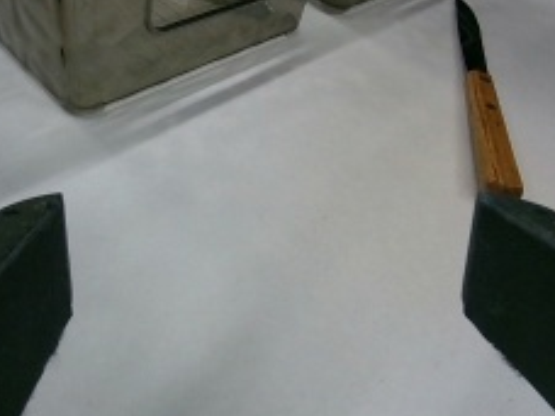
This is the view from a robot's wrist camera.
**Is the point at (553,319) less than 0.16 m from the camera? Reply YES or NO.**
YES

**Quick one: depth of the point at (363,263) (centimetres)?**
20.2 cm

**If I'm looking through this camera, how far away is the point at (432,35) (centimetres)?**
33.8 cm

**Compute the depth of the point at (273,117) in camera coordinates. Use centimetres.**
24.7 cm

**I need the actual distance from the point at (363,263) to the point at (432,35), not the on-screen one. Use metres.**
0.199 m

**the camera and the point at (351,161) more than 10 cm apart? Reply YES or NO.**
YES

